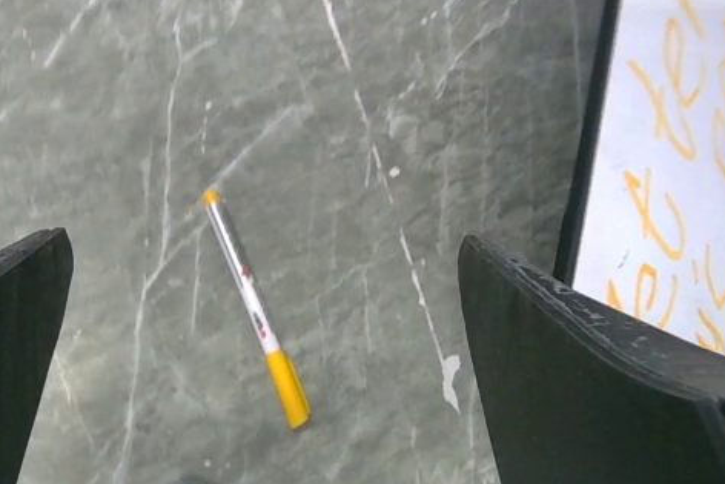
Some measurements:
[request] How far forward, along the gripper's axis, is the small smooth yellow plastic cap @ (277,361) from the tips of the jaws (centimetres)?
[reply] 7.2 centimetres ahead.
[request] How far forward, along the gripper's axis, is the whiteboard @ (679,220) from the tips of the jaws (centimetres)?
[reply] 9.7 centimetres ahead.
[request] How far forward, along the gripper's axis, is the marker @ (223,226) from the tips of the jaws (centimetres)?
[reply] 14.3 centimetres ahead.
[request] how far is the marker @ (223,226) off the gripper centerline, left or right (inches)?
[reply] 1.4 inches to the left, more or less.
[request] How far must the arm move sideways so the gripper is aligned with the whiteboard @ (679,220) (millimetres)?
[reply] Roughly 187 millimetres to the right.
